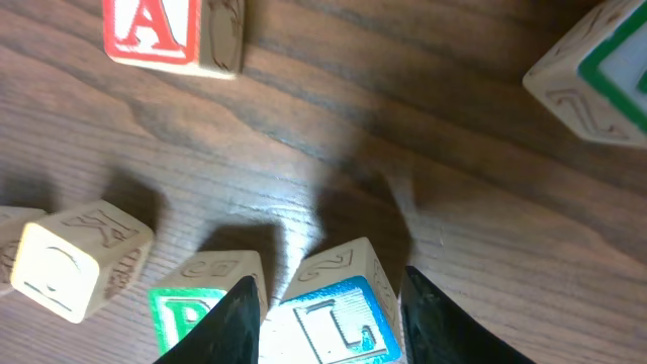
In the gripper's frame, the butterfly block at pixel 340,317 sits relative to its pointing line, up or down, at 0.8 centimetres down.
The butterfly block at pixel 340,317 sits 10.0 centimetres from the camera.
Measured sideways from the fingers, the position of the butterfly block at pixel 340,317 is 0.6 centimetres right.
